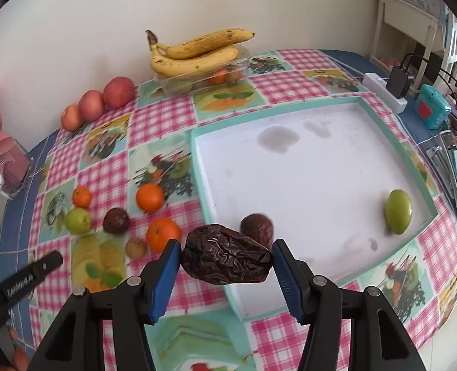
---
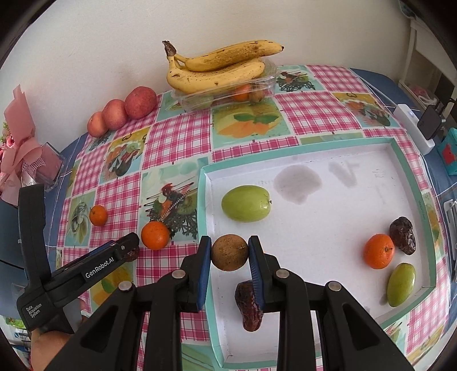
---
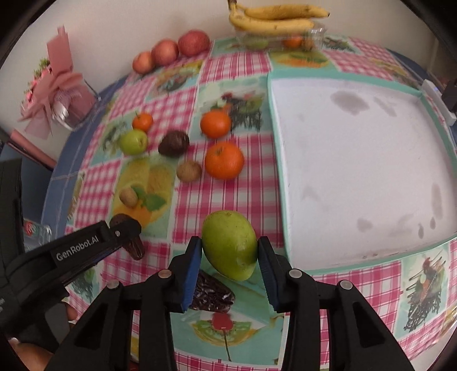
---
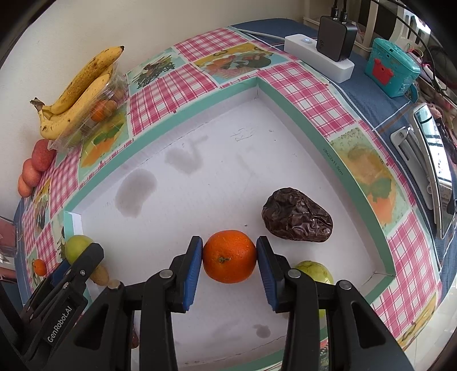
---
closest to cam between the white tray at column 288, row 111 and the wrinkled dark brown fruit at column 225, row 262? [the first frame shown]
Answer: The wrinkled dark brown fruit
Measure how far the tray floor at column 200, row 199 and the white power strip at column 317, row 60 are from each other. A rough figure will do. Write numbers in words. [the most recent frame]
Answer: Ten inches
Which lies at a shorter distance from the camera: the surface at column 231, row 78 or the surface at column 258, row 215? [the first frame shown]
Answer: The surface at column 258, row 215
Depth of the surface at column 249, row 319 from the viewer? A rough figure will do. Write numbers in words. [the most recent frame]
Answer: Five inches
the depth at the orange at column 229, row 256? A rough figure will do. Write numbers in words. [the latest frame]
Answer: Four inches
